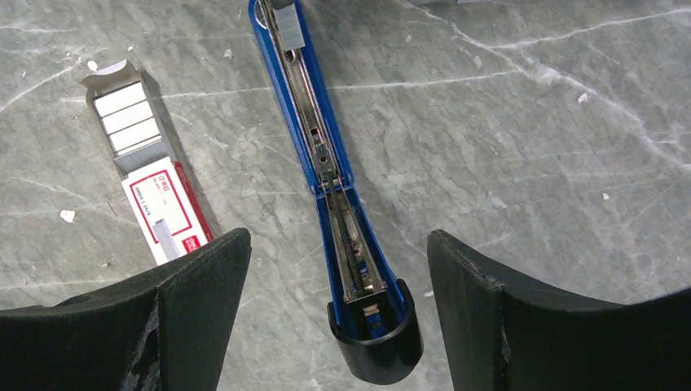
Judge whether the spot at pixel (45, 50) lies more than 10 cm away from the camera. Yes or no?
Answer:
yes
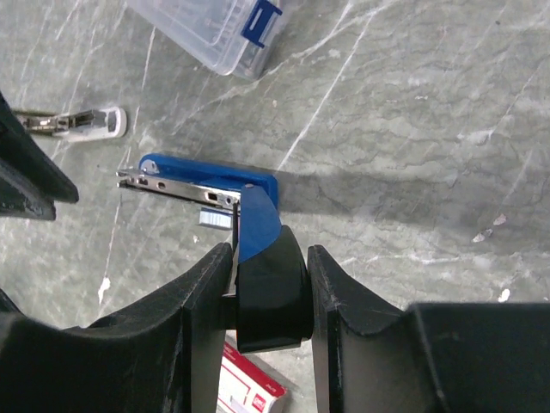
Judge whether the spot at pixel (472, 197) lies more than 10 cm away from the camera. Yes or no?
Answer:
yes
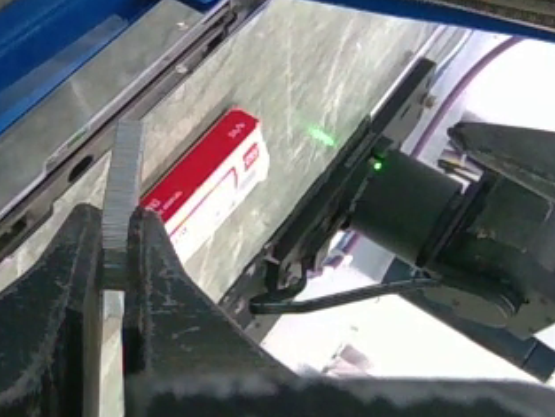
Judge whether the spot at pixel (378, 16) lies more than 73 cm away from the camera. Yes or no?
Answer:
no
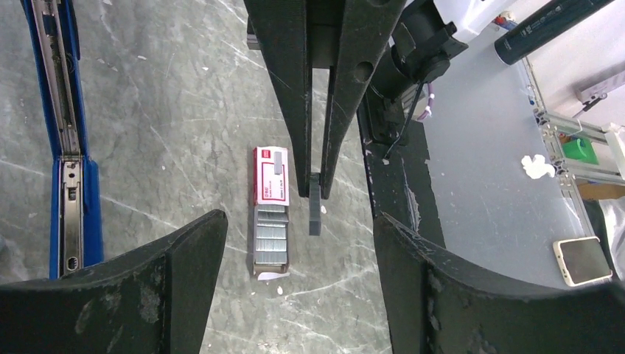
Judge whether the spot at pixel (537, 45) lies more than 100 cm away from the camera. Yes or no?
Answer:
no
